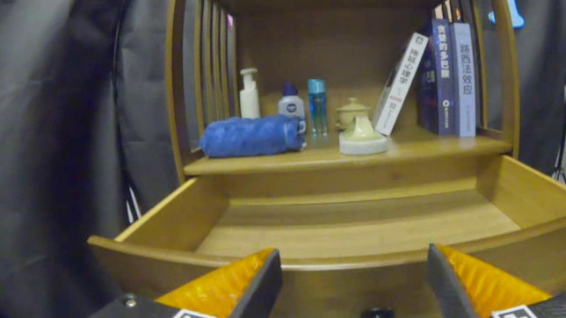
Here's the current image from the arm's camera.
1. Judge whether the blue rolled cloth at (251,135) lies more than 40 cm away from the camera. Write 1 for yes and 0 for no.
1
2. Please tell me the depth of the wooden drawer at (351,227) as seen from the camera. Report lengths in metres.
0.438 m
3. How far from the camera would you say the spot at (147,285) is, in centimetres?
22.8 cm
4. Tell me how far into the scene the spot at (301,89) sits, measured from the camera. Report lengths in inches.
28.5 in
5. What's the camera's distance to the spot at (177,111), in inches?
16.7 in
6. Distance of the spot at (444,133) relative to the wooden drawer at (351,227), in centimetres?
28.9 cm
